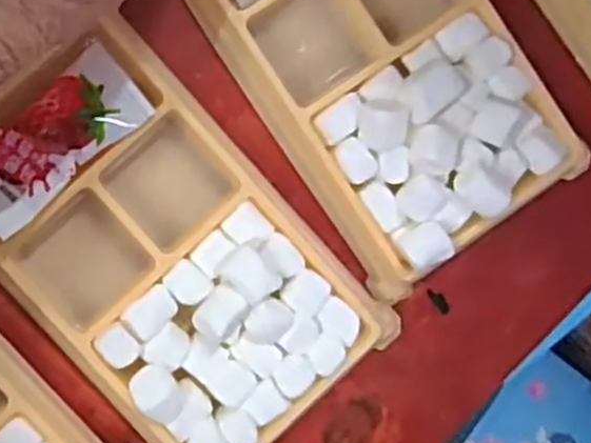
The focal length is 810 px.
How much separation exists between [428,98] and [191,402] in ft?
0.360

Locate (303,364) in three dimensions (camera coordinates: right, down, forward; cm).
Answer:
(0.1, 4.1, 24.3)

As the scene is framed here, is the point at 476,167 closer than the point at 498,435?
Yes

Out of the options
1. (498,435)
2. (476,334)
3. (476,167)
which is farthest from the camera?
(498,435)

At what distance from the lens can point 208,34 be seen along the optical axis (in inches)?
9.33

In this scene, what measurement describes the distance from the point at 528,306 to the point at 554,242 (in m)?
0.022

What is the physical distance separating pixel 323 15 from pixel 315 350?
0.328ft

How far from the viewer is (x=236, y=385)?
240mm

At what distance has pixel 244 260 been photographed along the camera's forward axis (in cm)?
23.0

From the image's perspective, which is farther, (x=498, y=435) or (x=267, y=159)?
(x=498, y=435)

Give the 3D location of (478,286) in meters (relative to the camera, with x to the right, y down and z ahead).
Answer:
(0.056, 0.019, 0.268)

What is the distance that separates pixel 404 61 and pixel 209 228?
7.7 centimetres

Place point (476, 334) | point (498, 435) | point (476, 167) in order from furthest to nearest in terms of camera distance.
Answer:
point (498, 435) > point (476, 334) > point (476, 167)

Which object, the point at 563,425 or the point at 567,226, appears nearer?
the point at 567,226

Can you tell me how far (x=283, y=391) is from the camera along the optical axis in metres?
0.243

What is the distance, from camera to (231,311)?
9.06 inches

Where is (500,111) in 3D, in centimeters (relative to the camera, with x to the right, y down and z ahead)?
(5.9, -3.3, 24.5)

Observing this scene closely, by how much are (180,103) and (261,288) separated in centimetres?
5.7

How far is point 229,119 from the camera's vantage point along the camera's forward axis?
244 mm

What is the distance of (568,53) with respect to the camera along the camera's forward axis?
0.268 meters

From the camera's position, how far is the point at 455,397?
27.0 cm

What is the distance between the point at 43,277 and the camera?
9.13 inches

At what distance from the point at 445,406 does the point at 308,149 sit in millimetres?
92
